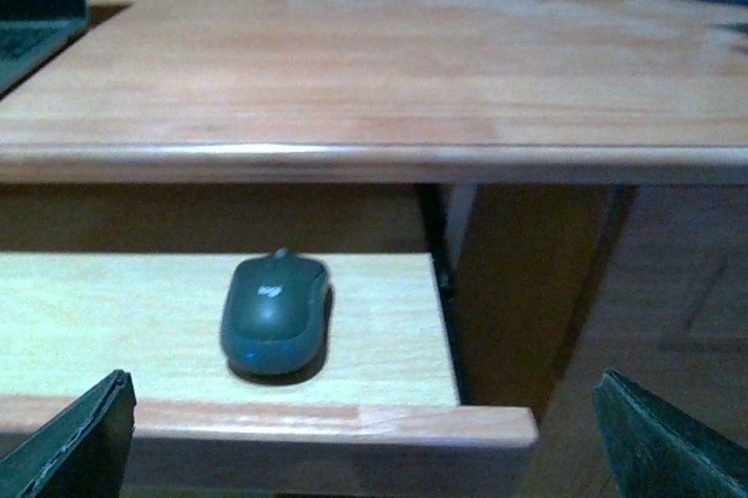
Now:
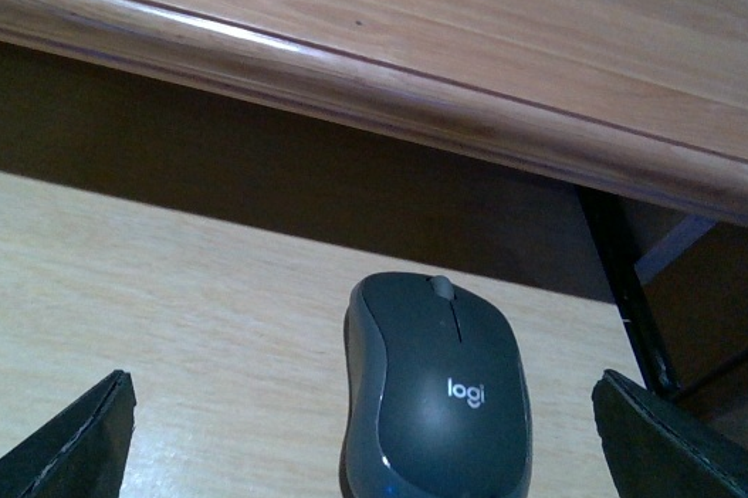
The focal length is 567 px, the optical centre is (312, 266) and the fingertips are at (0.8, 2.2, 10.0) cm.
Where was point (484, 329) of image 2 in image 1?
[292, 264]
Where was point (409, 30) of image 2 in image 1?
[239, 124]
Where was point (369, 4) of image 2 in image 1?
[219, 117]
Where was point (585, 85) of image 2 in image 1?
[343, 128]
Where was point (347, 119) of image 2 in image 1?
[209, 177]
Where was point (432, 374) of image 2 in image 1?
[256, 289]
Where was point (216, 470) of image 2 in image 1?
[160, 363]
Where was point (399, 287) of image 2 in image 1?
[256, 261]
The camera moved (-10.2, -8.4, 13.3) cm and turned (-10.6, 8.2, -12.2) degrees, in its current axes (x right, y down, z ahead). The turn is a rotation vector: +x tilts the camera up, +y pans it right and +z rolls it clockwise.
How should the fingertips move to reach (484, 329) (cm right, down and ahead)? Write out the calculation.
In image 1: (292, 264)
Lens distortion: small
With the camera's turn undone = (292, 264) rotated by (10.6, -8.2, 12.2) degrees = (221, 144)
Parallax in x = 221 - 484 = -263 px
Pixels from centre = 221 - 312 = -91 px
Depth = (focal length × move right - pixels from centre × move ahead) / parallax = (567 × (-10.2) - (-91) × 13.3) / (-263) = (-5783.4 - (-1210.3)) / (-263) = -4573.1 / (-263) = 17.4 cm
Right of the camera = (x - centre x) × depth / focal length = (484 - 312) × 17.4 / 567 = 5.3 cm
Down from the camera = (y - centre y) × depth / focal length = (329 - 266) × 17.4 / 567 = 1.9 cm
From the fingertips = (right, down, depth) - fingertips = (5.3, 1.9, 17.4) - (0.8, 2.2, 10.0) = (4.5, -0.3, 7.4) cm
Between the fingers? no
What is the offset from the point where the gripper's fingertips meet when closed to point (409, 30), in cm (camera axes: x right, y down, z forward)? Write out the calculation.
In image 1: (239, 124)
Lens distortion: small
With the camera's turn undone = (239, 124) rotated by (10.6, -8.2, 12.2) degrees = (194, -22)
Parallax in x = 194 - 409 = -215 px
Pixels from centre = 194 - 312 = -118 px
Depth = (focal length × move right - pixels from centre × move ahead) / parallax = (567 × (-10.2) - (-118) × 13.3) / (-215) = (-5783.4 - (-1569.4)) / (-215) = -4214 / (-215) = 19.6 cm
Right of the camera = (x - centre x) × depth / focal length = (409 - 312) × 19.6 / 567 = 3.4 cm
Down from the camera = (y - centre y) × depth / focal length = (30 - 266) × 19.6 / 567 = -8.2 cm
From the fingertips = (right, down, depth) - fingertips = (3.4, -8.2, 19.6) - (0.8, 2.2, 10.0) = (2.6, -10.4, 9.6) cm
Between the fingers? no
